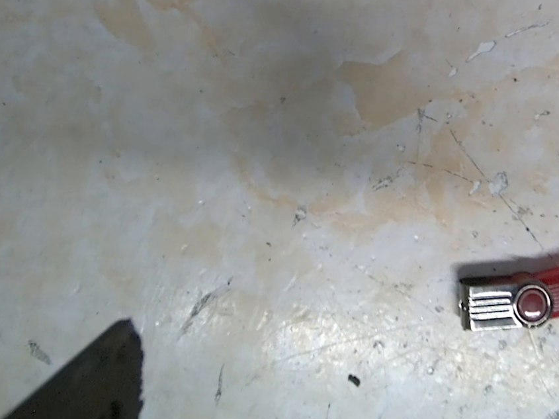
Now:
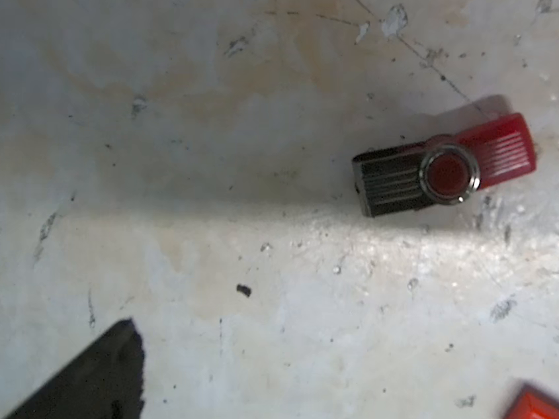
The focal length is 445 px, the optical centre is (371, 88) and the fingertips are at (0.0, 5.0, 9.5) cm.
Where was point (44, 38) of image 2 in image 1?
[238, 152]
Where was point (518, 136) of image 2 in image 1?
out of view
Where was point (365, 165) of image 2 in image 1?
[469, 287]
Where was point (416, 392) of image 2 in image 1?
out of view
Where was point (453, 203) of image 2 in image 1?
[529, 327]
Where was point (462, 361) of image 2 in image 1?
out of view
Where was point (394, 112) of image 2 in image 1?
[490, 249]
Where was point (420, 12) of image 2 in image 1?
[516, 180]
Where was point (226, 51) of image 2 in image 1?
[375, 185]
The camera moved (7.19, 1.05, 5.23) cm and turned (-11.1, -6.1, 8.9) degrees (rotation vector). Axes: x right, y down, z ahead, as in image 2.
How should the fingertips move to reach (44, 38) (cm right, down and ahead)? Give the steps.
Match in image 1: (238, 152)
Lens distortion: small
Without the rotation = (238, 152) rotated by (11.1, 6.1, -8.9) degrees = (294, 81)
Shift in x = 294 − 44 = 250 px
Pixels from centre = 294 − 371 = -77 px
Depth = (focal length × move right − pixels from centre × move ahead) / shift = (445 × 7.19 − (-77) × 5.23) / 250 = (3199.55 − (-402.71)) / 250 = 3602.26 / 250 = 14.4 cm
Right of the camera = (x − centre x) × depth / focal length = (44 − 371) × 14.4 / 445 = -10.6 cm
Down from the camera = (y − centre y) × depth / focal length = (38 − 88) × 14.4 / 445 = -1.6 cm
From the fingertips = (right, down, depth) − fingertips = (-10.6, -1.6, 14.4) − (0.0, 5.0, 9.5) = (-10.6, -6.6, 4.9) cm
Between the fingers? no
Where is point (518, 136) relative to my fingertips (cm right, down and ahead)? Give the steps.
Match in image 1: out of view, so can't triangulate
Estimated depth ≈ 13.3 cm
Right of the camera = (x − centre x) × depth / focal length = (518 − 371) × 13.3 / 445 = 4.4 cm
Down from the camera = (y − centre y) × depth / focal length = (136 − 88) × 13.3 / 445 = 1.4 cm
From the fingertips = (right, down, depth) − fingertips = (4.4, 1.4, 13.3) − (0.0, 5.0, 9.5) = (4.4, -3.6, 3.8) cm
Between the fingers? no
